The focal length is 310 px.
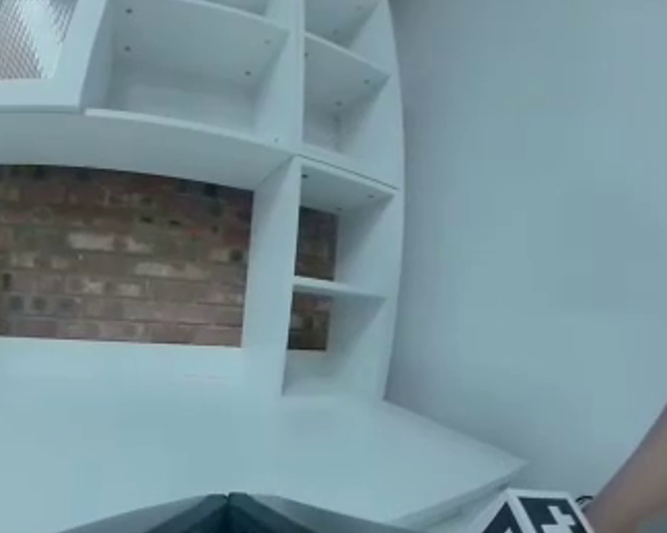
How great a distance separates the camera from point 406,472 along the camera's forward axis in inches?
14.18

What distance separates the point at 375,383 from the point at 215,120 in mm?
803

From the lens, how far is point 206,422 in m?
0.40

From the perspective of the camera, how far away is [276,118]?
713 mm

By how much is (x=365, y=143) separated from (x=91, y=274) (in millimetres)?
821

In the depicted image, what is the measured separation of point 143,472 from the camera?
225 millimetres

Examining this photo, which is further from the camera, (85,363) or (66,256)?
(66,256)

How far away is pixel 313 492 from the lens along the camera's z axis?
0.27 meters

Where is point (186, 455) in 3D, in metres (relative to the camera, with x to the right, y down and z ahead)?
(-0.161, 0.217, 0.284)

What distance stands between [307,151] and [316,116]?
0.40 metres

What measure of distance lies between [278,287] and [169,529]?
1.877 feet

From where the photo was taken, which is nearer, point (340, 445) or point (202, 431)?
point (202, 431)

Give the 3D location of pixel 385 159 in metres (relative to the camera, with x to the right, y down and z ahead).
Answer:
(0.140, -0.275, 0.848)

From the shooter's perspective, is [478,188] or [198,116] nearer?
[198,116]

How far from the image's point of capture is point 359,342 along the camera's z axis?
2.688 feet

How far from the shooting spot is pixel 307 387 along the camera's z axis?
72.3cm

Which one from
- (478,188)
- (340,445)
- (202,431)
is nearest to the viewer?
(202,431)

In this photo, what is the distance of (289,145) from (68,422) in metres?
0.64

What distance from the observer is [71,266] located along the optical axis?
601 mm

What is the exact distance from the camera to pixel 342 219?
3.184 ft

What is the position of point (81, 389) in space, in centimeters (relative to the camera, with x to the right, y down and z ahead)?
(-46.0, 21.2, 41.4)

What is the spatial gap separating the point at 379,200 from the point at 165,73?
657 mm

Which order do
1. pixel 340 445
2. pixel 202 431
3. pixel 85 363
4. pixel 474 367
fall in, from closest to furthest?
pixel 202 431
pixel 340 445
pixel 85 363
pixel 474 367
